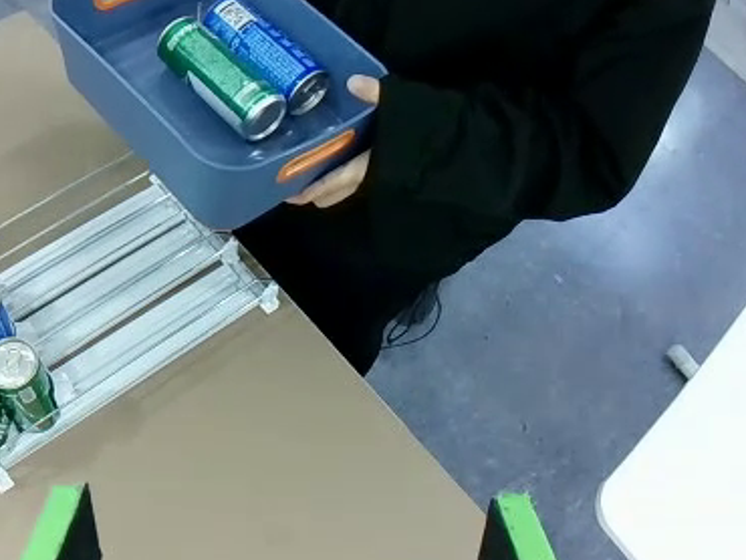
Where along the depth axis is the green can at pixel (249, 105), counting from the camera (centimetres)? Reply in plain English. 60 centimeters or so.
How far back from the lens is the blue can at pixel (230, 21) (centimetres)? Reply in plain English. 64 centimeters, roughly.
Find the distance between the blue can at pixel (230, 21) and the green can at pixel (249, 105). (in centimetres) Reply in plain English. Roughly 11 centimeters in a straight line.
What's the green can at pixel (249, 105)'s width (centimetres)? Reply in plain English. I'd estimate 4 centimeters.
